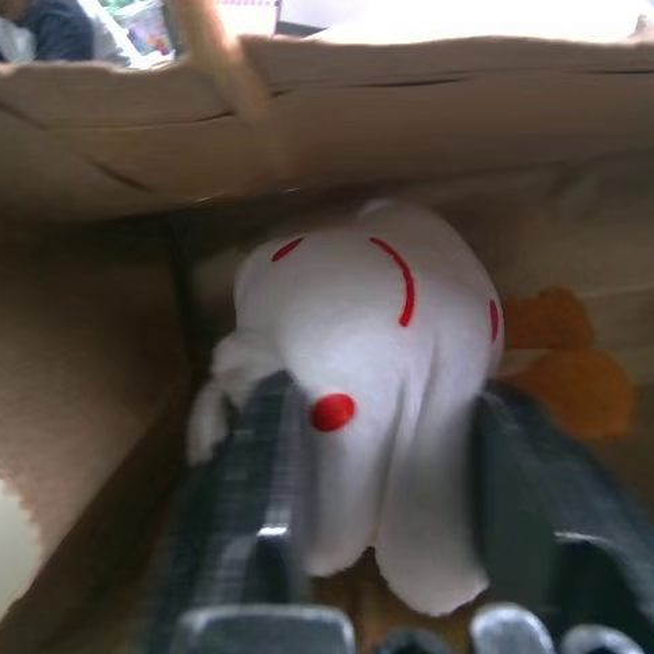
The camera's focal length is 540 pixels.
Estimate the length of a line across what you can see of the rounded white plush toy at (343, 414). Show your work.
Actual size: about 6.5 cm
Opposite edges: (333, 574), (358, 211)
Size in pixels = sqrt((358 - 333)^2 + (574 - 211)^2) = 364 px
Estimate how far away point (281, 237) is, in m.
0.105
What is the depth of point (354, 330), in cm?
8.6
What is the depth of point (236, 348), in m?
0.096
